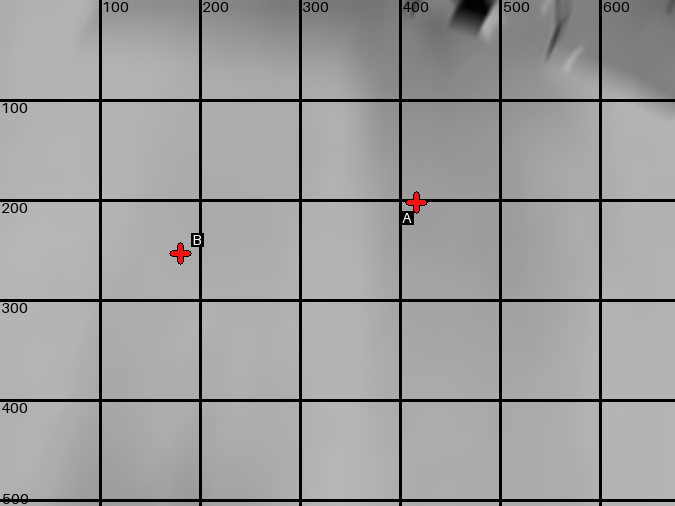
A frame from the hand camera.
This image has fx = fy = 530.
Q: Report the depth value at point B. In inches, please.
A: Somewhere near 8.9 inches.
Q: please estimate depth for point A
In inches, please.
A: Looks like 11.0 inches.
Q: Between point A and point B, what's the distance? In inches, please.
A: Close to 5.0 inches.
